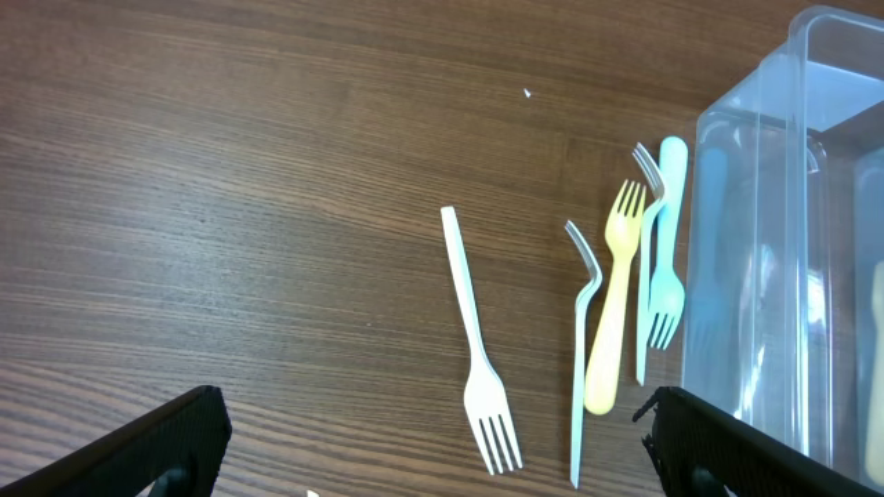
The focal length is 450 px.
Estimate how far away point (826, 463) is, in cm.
30.3
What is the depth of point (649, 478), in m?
0.285
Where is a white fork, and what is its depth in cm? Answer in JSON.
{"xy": [486, 405], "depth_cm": 27.8}
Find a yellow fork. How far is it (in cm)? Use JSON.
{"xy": [627, 211], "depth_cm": 32.2}
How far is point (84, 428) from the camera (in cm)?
24.9
